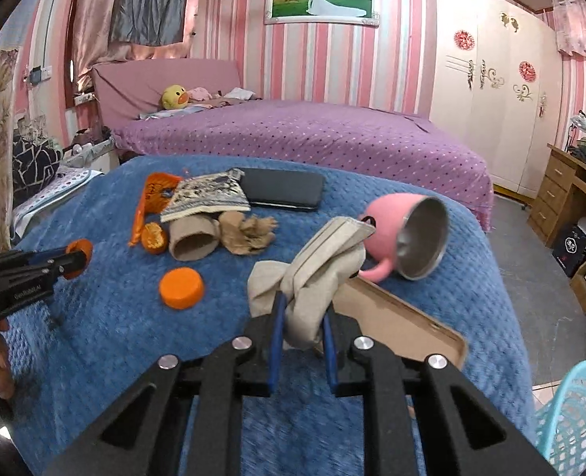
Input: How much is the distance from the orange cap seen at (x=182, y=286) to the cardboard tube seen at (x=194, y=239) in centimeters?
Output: About 6.4 centimetres, straight-line.
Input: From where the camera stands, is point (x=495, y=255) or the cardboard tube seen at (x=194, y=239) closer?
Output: The cardboard tube seen at (x=194, y=239) is closest.
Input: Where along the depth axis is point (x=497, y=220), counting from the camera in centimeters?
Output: It's 137.8 centimetres away.
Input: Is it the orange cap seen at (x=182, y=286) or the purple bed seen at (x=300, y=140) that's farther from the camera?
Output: the purple bed
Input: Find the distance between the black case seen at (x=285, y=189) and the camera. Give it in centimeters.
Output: Around 32.3 centimetres.
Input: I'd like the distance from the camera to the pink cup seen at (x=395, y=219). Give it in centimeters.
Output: I'd say 18.7 centimetres.
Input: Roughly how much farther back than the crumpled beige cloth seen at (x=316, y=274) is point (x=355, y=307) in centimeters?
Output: Depth difference is 7.4 centimetres.
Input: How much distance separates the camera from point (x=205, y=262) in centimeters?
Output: It's roughly 23.1 centimetres from the lens.
